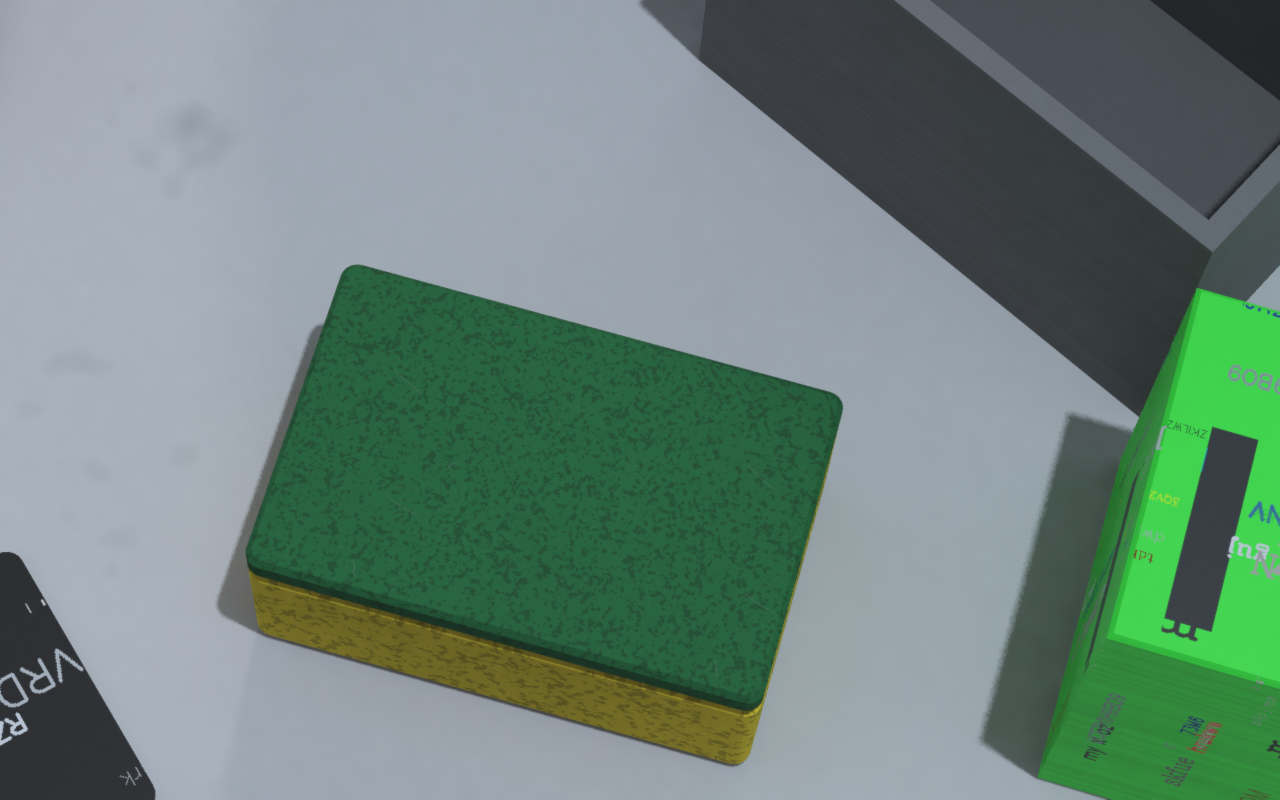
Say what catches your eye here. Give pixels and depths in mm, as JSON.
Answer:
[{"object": "sponge", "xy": [542, 512], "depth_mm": 578}]

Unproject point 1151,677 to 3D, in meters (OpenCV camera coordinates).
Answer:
(0.080, 0.043, 0.543)

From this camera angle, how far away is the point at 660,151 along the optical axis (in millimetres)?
646

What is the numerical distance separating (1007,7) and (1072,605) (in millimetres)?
119

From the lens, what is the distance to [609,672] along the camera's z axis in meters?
0.572

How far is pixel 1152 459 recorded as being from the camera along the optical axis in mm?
546

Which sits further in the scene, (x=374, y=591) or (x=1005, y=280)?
(x=1005, y=280)

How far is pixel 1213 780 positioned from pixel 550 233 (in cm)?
15.8

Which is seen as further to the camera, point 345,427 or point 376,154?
point 376,154

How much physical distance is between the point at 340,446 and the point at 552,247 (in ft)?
0.245

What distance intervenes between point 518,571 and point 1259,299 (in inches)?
6.15

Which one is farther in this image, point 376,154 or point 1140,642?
point 376,154

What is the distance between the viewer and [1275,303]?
2.096 feet

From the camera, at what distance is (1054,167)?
1.914 ft

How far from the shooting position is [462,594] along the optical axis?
1.874 feet

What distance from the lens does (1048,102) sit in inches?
22.65

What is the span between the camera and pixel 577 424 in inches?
23.00

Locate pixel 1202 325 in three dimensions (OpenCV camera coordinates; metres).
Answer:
(0.090, -0.012, 0.555)
